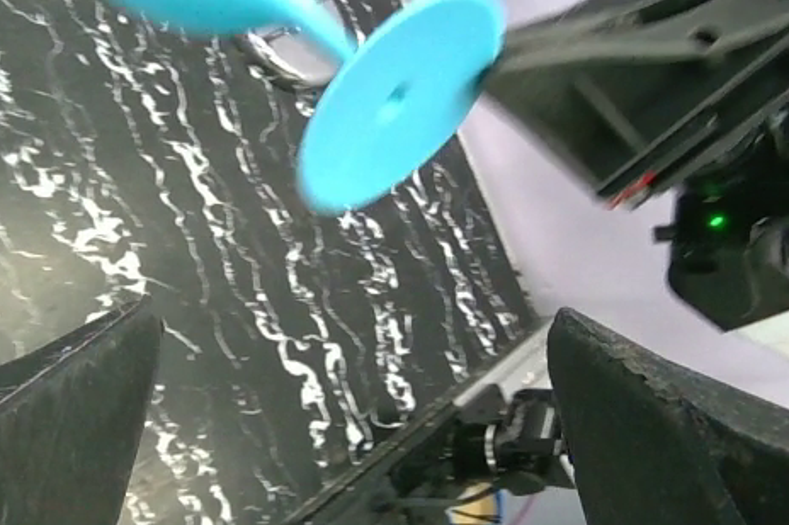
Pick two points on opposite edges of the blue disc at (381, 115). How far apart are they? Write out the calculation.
True size: about 7.7 cm
Opposite edges: (303, 194), (498, 0)
Size in the image = sqrt((498 - 303)^2 + (194 - 0)^2) = 275 px
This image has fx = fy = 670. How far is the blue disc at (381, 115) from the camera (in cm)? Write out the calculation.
Depth = focal length * true size / size in the image = 670 * 7.7 / 275 = 18.8 cm
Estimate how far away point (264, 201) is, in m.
0.621
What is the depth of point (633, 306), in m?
0.833
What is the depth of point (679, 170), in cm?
25.3
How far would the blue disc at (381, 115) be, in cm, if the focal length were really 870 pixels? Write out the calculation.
Depth = focal length * true size / size in the image = 870 * 7.7 / 275 = 24.4 cm
